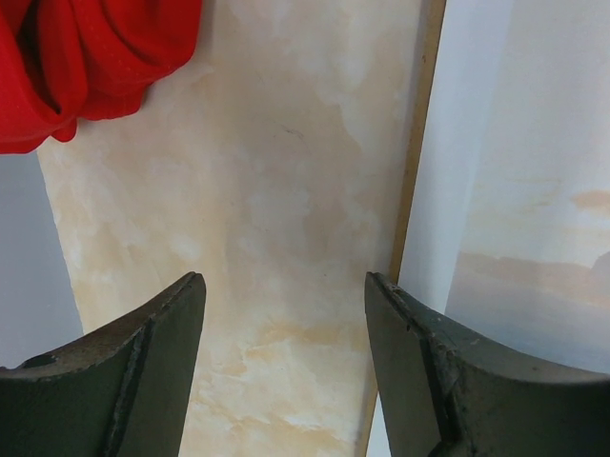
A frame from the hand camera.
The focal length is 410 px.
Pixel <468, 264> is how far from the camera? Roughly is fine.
14 cm
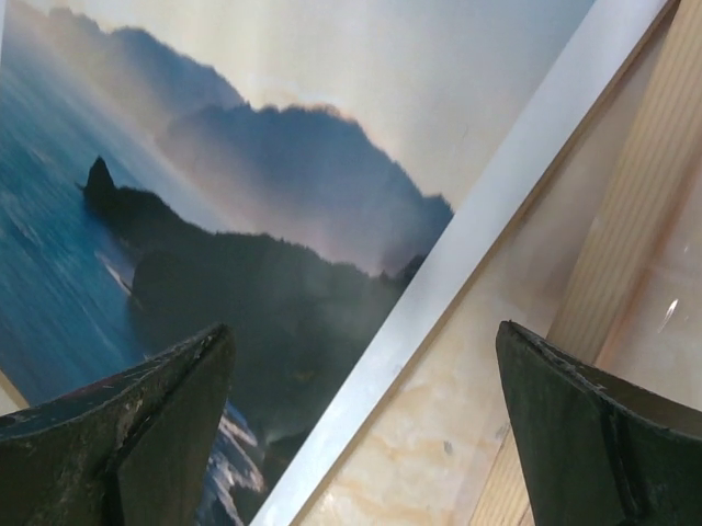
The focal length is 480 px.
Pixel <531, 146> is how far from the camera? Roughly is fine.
14 cm
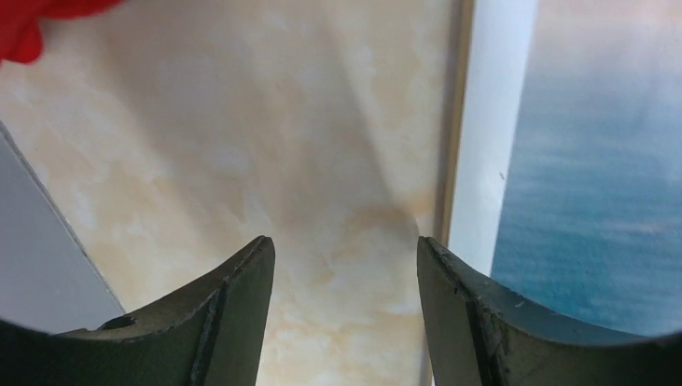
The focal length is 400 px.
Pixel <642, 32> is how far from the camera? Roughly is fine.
12 cm
